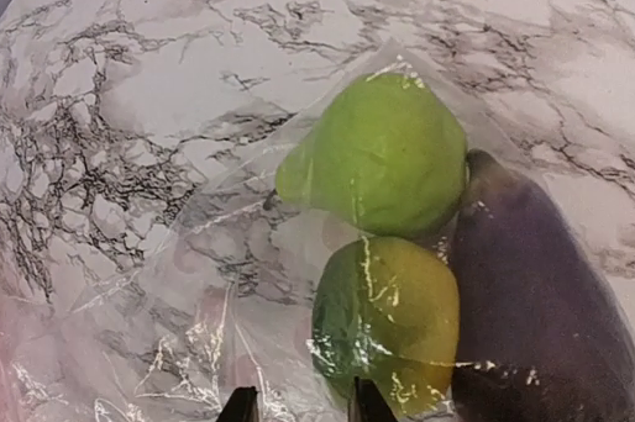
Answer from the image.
Question: How far away from the fingertips is the green pear at x=378, y=163? (in centimetres) Roughly is fine. Reply in plain English.
Answer: Approximately 9 centimeters.

Question: Operator question: is the dark purple eggplant on the right of the gripper? Yes or no?
Answer: yes

Question: What vertical jog, in the gripper's own frame, puts the fingertips in line with the dark purple eggplant? (in centimetres) Roughly is fine. Reply in plain English.
Answer: Nudge it 2 centimeters down.

